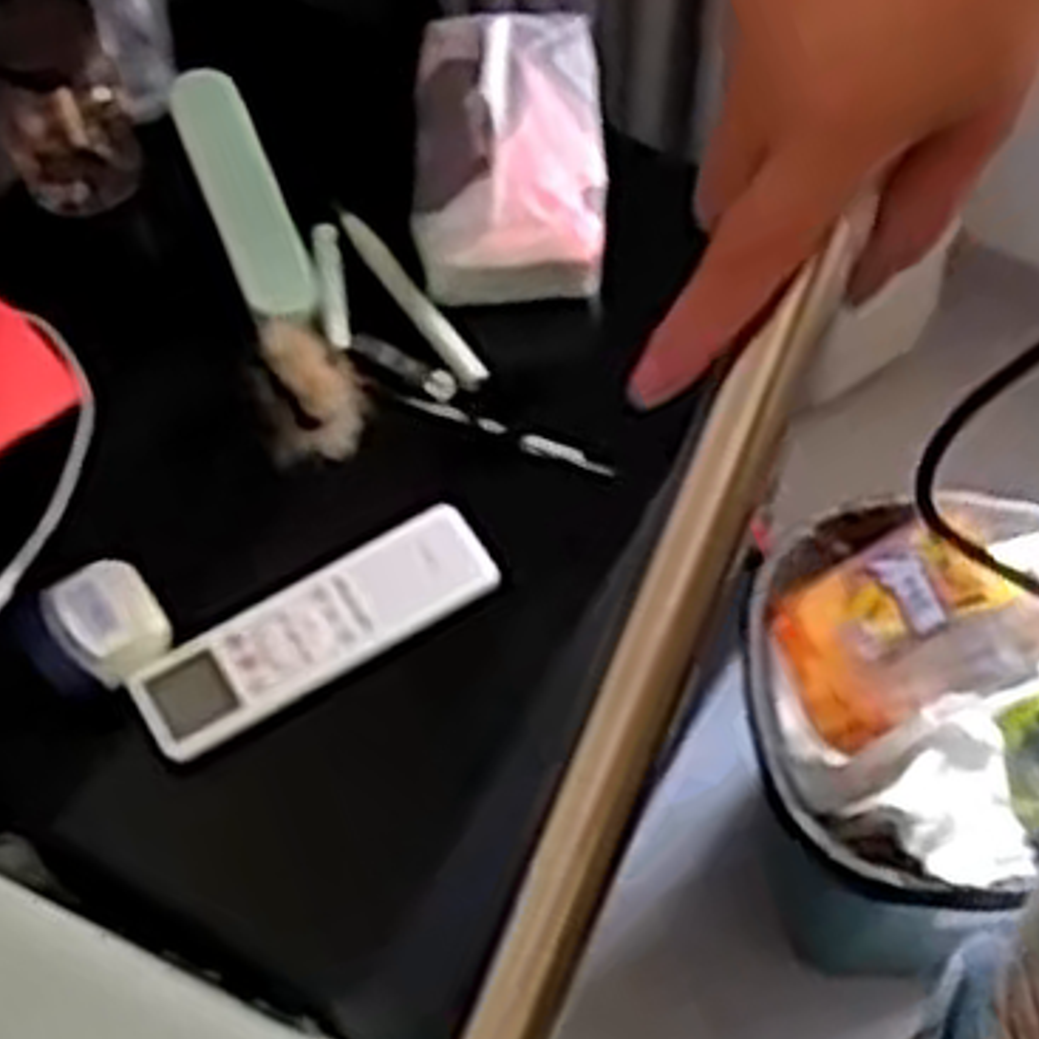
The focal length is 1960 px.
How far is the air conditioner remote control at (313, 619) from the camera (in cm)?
91.2
